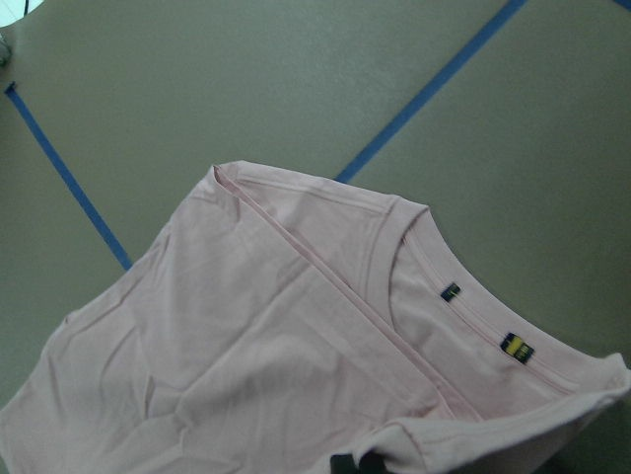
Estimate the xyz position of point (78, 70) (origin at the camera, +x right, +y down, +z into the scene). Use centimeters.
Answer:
(-23.9, -16.5, 45.7)

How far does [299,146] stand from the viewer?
0.359m

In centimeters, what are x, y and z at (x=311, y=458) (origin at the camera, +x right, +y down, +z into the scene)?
(-0.4, 15.0, 30.6)

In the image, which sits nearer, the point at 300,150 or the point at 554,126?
the point at 554,126

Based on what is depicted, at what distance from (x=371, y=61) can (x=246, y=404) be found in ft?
0.894

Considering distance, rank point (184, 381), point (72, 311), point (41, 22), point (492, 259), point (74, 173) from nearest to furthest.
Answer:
point (492, 259) < point (184, 381) < point (72, 311) < point (74, 173) < point (41, 22)

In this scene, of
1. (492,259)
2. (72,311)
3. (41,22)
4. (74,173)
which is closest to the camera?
(492,259)

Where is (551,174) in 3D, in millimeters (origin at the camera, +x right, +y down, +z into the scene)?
(151, -39, 294)

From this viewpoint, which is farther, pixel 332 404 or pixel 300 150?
pixel 300 150

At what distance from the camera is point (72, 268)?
0.408 metres

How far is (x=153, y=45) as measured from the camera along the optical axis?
43.1 cm

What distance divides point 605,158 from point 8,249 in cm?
50.6

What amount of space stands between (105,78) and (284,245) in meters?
0.261

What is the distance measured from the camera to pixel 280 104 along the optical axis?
372mm

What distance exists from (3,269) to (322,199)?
0.325m

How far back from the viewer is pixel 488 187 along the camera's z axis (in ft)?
1.000

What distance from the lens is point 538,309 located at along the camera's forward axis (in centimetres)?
28.0

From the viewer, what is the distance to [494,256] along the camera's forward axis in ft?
0.966

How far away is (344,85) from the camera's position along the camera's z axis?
35.6cm

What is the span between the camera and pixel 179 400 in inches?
13.57

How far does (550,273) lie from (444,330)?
7.4 centimetres

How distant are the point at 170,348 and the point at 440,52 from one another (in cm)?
30.4

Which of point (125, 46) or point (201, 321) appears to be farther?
point (125, 46)
